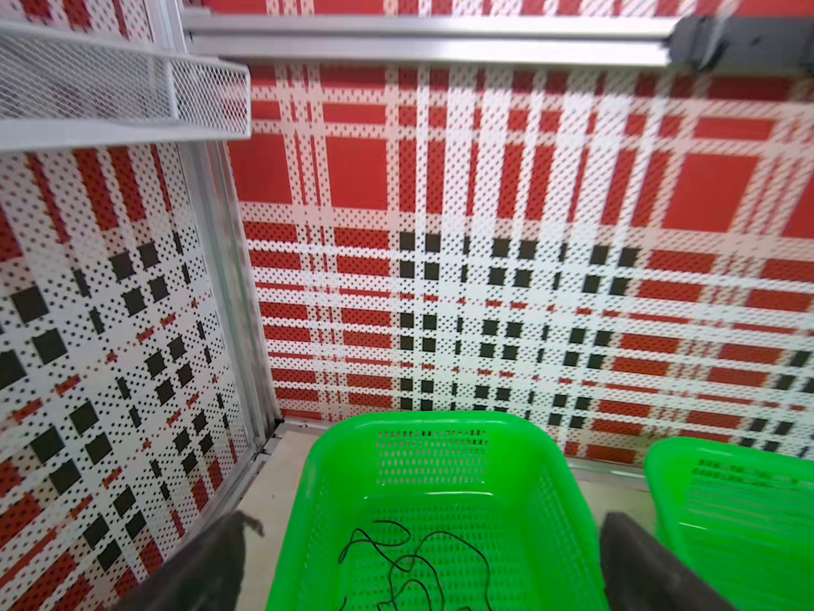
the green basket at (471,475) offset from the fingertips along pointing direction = 26.4 cm
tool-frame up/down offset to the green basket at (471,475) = down 27.1 cm
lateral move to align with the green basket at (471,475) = right 6.3 cm
